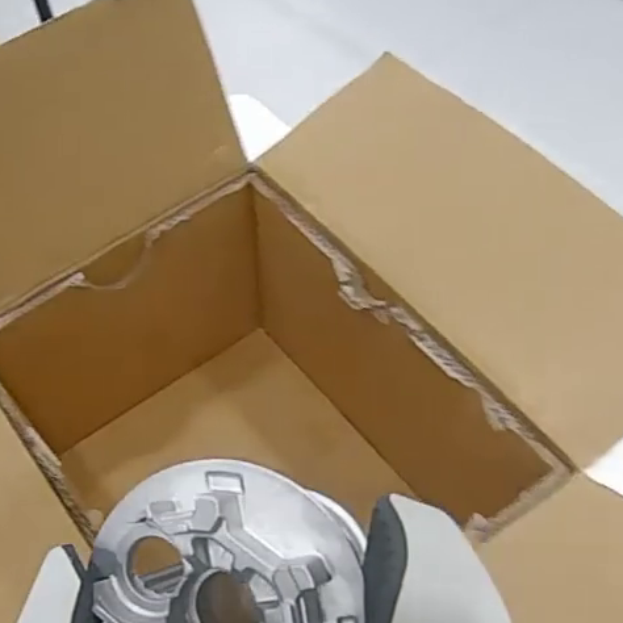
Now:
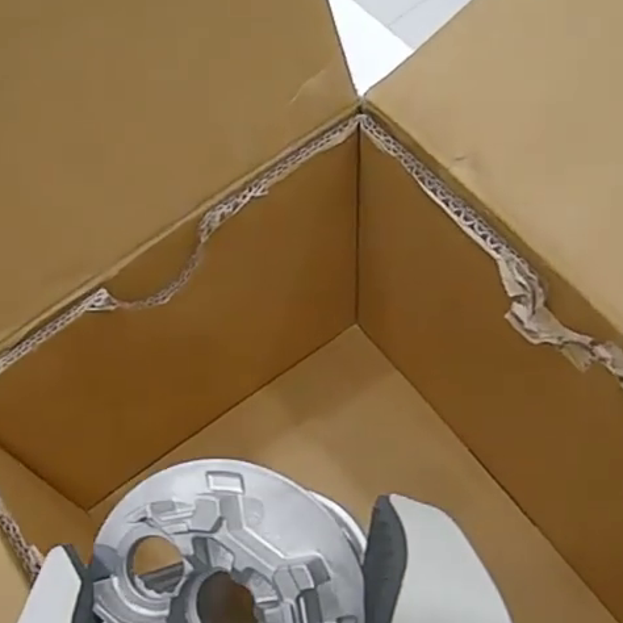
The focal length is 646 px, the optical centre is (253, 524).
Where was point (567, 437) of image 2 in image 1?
[386, 375]
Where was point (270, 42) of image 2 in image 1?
[192, 125]
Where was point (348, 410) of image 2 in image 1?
[254, 384]
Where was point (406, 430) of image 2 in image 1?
[296, 397]
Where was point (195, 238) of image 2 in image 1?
[142, 244]
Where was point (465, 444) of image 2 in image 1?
[337, 406]
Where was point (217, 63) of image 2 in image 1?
[159, 136]
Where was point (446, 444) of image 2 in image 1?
[324, 407]
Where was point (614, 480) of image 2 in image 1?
[413, 398]
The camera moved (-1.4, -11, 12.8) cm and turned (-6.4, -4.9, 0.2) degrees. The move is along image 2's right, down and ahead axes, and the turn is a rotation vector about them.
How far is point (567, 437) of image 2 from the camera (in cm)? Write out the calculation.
Same point in image 1: (386, 375)
Lens distortion: small
Corrected for the turn = (386, 375) rotated by (6.4, 4.9, -0.2) degrees = (450, 292)
Parallax in y = 292 - 437 = -145 px
Pixels from centre = 292 - 524 = -232 px
Depth = (focal length * move down - pixels from centre * move ahead) / parallax = (646 * (-11) - (-232) * 12.8) / (-145) = (-7106 - (-2969.6)) / (-145) = -4136.4 / (-145) = 28.5 cm
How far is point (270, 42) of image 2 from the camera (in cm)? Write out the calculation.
Same point in image 1: (192, 125)
Lens distortion: too large to triangulate
Depth by eye ≈ 25.0 cm
